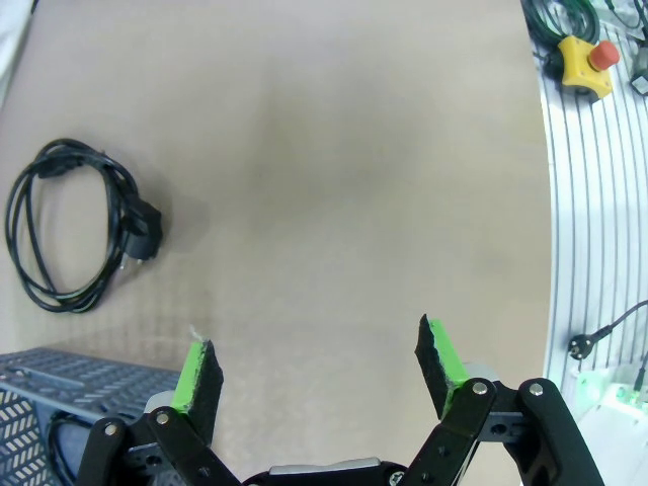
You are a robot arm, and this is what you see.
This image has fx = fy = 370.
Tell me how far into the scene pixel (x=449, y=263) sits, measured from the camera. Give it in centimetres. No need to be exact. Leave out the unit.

28

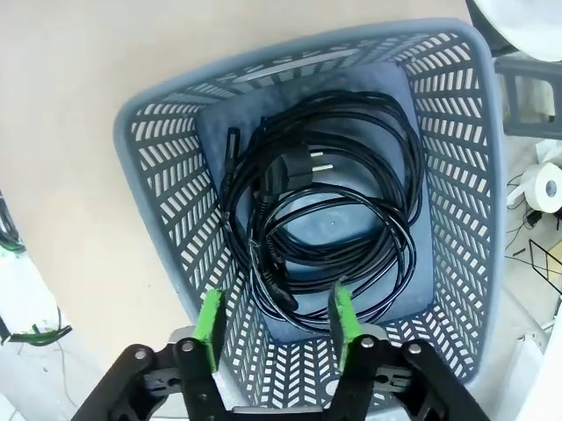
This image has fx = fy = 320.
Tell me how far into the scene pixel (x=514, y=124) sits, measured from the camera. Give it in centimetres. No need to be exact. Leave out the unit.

98

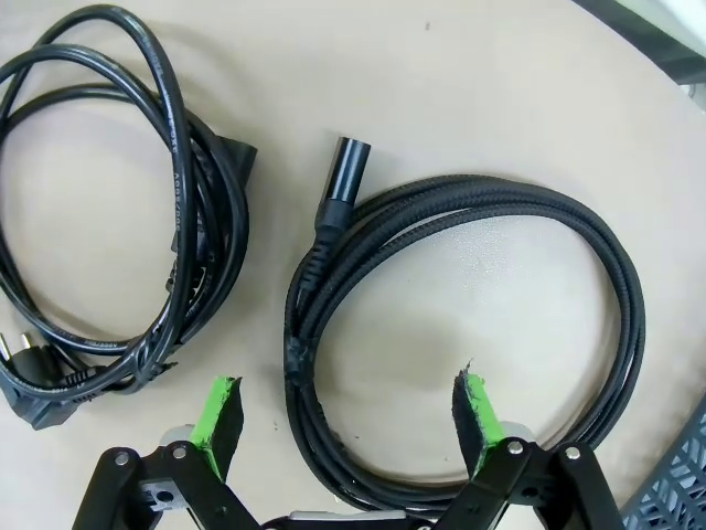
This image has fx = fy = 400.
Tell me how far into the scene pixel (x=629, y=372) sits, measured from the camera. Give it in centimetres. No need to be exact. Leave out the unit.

16

